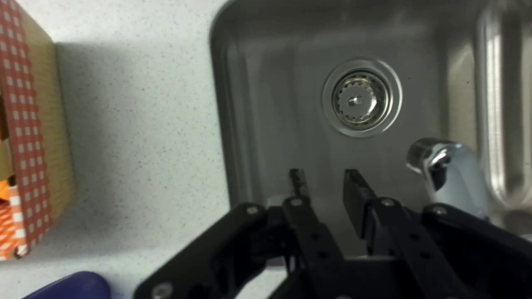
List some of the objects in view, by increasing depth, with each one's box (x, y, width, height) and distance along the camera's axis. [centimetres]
1. chrome faucet: [406, 138, 85, 81], 15.0 cm
2. red checkered box: [0, 0, 75, 260], 21.3 cm
3. metal sink: [211, 0, 321, 255], 44.5 cm
4. metal sink strainer: [322, 59, 80, 78], 46.2 cm

